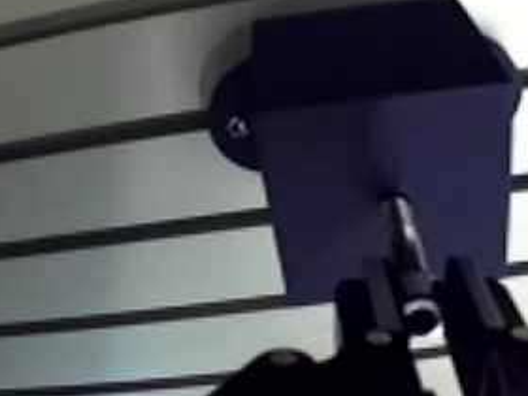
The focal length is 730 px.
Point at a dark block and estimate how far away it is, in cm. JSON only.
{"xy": [385, 80], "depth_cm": 20.5}
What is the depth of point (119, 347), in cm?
35.5
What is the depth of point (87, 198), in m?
0.30
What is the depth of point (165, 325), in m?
0.34
